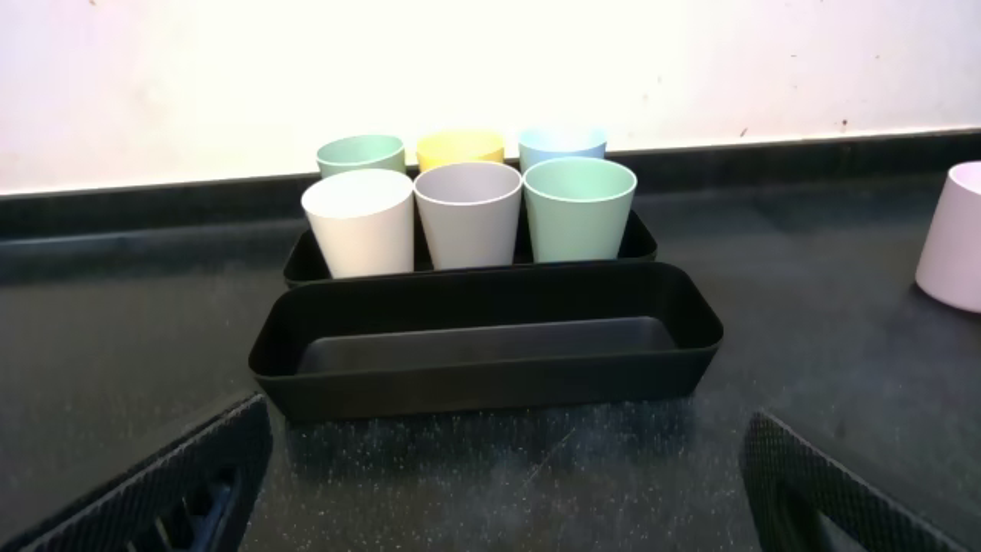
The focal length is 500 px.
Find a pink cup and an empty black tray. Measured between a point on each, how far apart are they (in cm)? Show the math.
Pink cup: at (957, 238), depth ≈ 31.8 cm
Empty black tray: at (483, 345), depth ≈ 32.7 cm
Difference across the image ≈ 31.4 cm
Depth difference = 32.7 - 31.8 = 0.9 cm
Distance = √(difference across the image² + depth difference²) = √(31.4² + 0.9²) = 31.4 cm
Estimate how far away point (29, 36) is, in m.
0.402
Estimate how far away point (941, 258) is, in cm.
33.2
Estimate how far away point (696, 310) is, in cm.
29.5
